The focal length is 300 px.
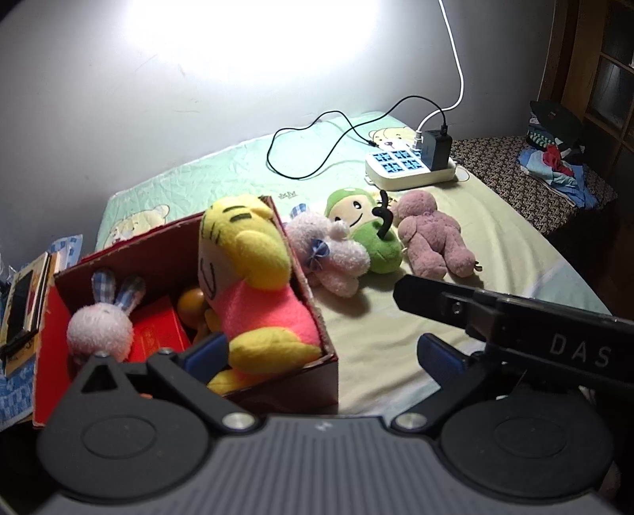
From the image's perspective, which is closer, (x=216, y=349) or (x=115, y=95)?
(x=216, y=349)

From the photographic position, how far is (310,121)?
690mm

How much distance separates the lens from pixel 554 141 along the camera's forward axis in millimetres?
804

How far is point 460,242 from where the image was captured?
1.232 feet

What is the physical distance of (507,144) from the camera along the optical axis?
0.904 m

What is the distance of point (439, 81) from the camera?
0.742 m

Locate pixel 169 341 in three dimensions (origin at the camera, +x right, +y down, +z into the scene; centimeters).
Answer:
(-17.1, 8.4, 27.9)

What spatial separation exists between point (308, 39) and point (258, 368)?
2.214 ft

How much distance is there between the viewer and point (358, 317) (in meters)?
0.348

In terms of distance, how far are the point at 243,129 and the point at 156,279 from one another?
1.528 ft

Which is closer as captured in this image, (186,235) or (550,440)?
(550,440)

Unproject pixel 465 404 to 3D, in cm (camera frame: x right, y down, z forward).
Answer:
(3.9, 3.9, 6.9)

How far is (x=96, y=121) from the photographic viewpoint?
42.7 centimetres

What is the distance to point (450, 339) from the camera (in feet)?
1.047

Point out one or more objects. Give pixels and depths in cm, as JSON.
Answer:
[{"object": "pale pink plush", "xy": [333, 254], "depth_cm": 33.7}, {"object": "white power strip", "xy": [407, 166], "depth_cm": 49.8}, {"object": "small pink bunny", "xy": [100, 326], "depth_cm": 22.1}, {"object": "green plush", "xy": [365, 229], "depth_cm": 35.9}, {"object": "red cardboard box", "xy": [317, 357], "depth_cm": 19.0}, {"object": "mauve bear", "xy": [431, 233], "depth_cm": 38.0}]

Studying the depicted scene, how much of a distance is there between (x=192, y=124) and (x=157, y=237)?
420mm

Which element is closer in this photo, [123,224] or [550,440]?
[550,440]

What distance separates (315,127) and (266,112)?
128 mm
